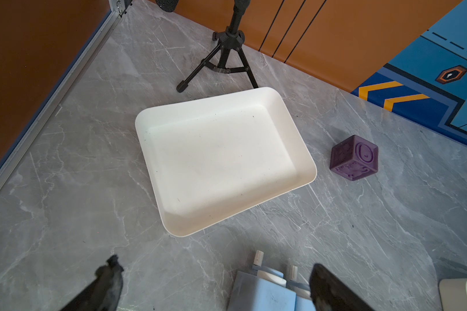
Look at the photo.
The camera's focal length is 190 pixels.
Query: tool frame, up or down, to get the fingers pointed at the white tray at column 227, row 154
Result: For pointing at the white tray at column 227, row 154, the required vertical shift in the tool frame is down.
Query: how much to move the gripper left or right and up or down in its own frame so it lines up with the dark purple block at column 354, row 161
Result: The gripper should go 25.0cm to the right and 6.7cm down.
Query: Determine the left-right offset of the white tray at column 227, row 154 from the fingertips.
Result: I'd say 1.5cm to the right.
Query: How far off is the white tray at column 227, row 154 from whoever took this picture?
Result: It's 35.1cm away.
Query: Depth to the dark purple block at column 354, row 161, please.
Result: Roughly 35.7cm from the viewpoint.
